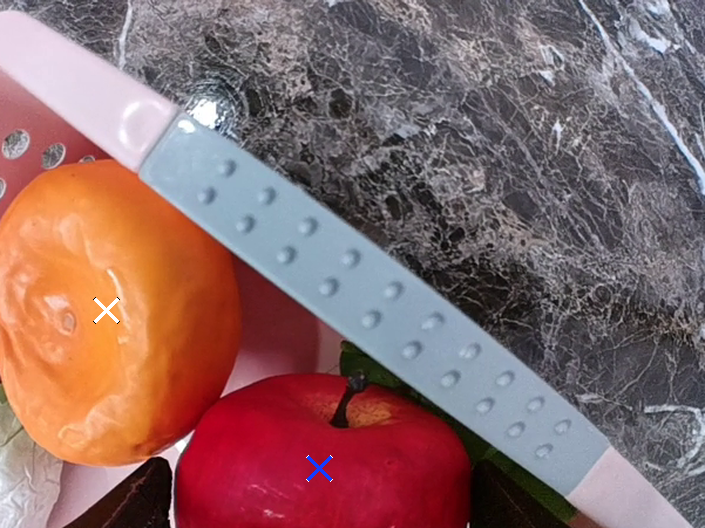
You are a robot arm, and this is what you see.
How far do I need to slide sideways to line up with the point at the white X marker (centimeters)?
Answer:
4.5 left
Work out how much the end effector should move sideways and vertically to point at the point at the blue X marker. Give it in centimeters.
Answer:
0.0 left; 2.6 up
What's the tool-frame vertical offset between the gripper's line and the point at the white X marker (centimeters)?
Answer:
4.9 up
